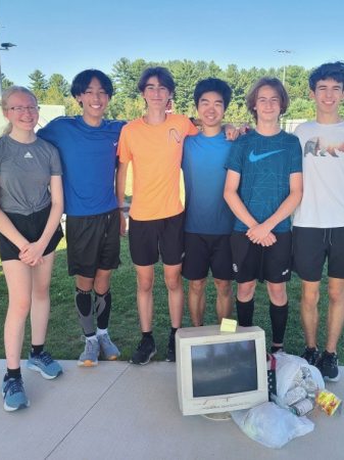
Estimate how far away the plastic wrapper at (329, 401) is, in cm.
277.1
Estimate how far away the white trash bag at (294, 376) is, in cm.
288.9
